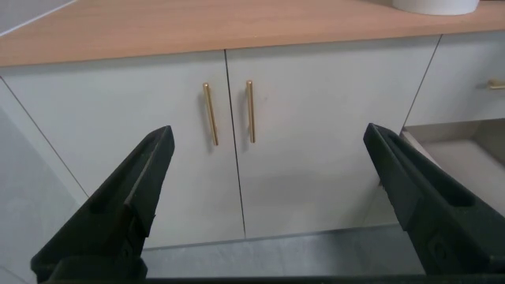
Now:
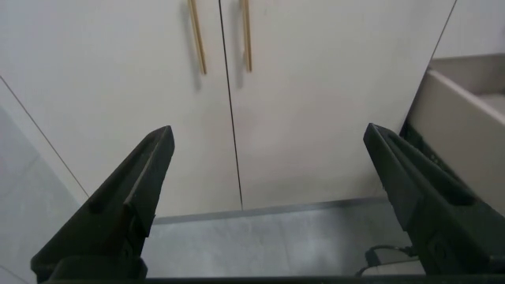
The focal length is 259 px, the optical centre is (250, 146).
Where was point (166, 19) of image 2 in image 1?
[186, 106]
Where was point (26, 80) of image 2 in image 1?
[71, 149]
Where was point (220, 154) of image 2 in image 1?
[227, 197]
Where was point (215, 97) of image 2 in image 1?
[224, 157]
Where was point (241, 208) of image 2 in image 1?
[243, 237]
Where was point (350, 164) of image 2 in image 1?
[340, 202]
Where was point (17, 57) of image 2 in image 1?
[66, 135]
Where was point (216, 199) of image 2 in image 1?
[223, 230]
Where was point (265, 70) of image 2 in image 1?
[266, 138]
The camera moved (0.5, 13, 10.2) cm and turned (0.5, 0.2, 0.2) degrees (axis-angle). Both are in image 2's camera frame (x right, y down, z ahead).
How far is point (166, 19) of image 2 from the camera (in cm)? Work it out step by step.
In image 1: (186, 106)
Lens distortion: small
Corrected for the turn = (186, 106) rotated by (-0.5, -0.2, -0.2) degrees = (185, 109)
Shift in y = 109 − 19 = 90 px
Pixels from centre = 109 − 146 = -37 px
Depth = (focal length × move down − pixels from centre × move ahead) ÷ shift = (259 × 13 − (-37) × 10.2) ÷ 90 = (3367 − (-377.4)) ÷ 90 = 3744.4 ÷ 90 = 41.6 cm
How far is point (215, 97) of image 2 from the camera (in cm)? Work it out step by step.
In image 1: (224, 157)
Lens distortion: small
Corrected for the turn = (224, 157) rotated by (-0.5, -0.2, -0.2) degrees = (223, 159)
Shift in y = 159 − 97 = 62 px
Pixels from centre = 159 − 146 = 13 px
Depth = (focal length × move down − pixels from centre × move ahead) ÷ shift = (259 × 13 − 13 × 10.2) ÷ 62 = (3367 − 132.6) ÷ 62 = 3234.4 ÷ 62 = 52.2 cm
